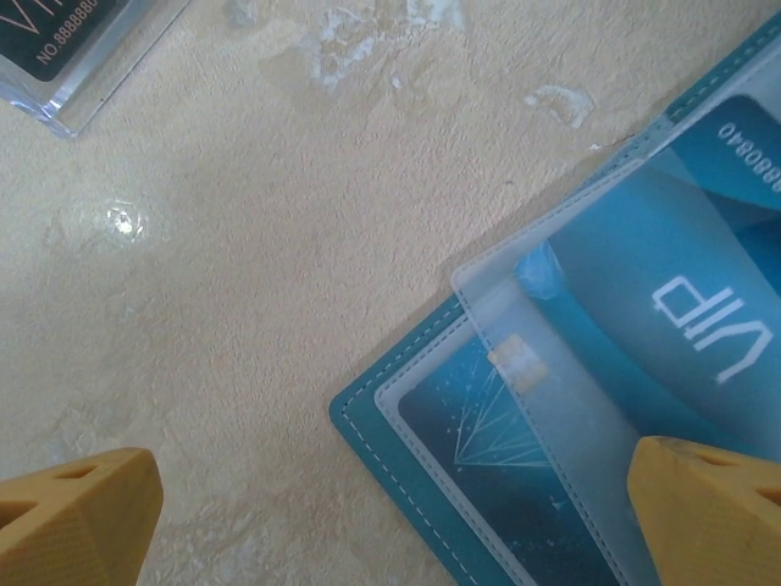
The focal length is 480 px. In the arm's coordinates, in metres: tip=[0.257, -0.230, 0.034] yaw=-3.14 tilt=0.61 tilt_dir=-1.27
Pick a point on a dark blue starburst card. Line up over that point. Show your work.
Dark blue starburst card: pixel (488, 427)
Spot straight below the gripper: (403, 447)
Gap right in the picture ≈ 0.020 m
Gap up in the picture ≈ 0.005 m
Picture right, in the arm's axes = (cos(yaw), sin(yaw)) = (cos(-3.14), sin(-3.14)) = (-1.000, -0.002)
Picture up, in the arm's axes = (-sin(yaw), cos(yaw)) = (0.002, -1.000)
Move = gap right * picture right + gap up * picture up = 0.020 * (-1.000, -0.002) + 0.005 * (0.002, -1.000) = (-0.020, -0.005) m
New position = tip + move = (0.257, -0.230) + (-0.020, -0.005) = (0.237, -0.235) m
Length of the move = sqrt((-0.020)^2 + (-0.005)^2) = 0.021 m
Lined up before the move (within 0.02 m)? 0.021 >= 0.02, so no
